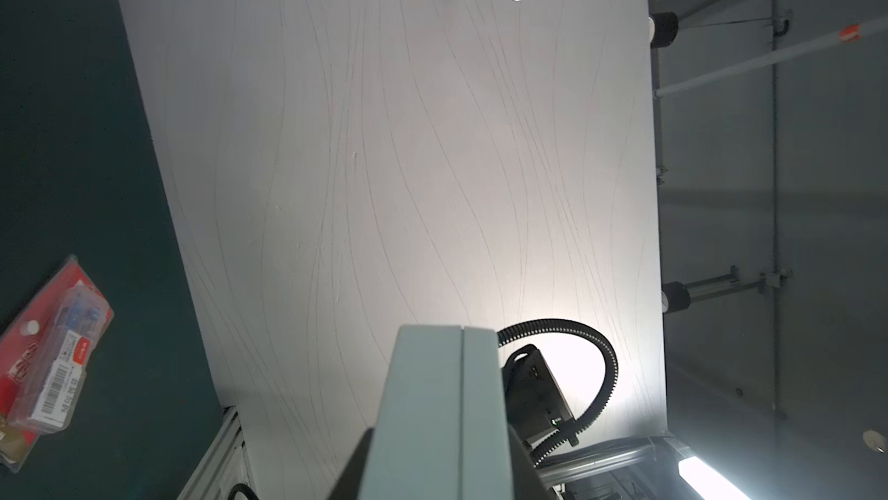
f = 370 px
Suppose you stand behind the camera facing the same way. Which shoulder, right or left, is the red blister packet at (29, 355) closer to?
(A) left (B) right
A
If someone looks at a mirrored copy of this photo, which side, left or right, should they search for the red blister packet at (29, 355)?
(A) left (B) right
B
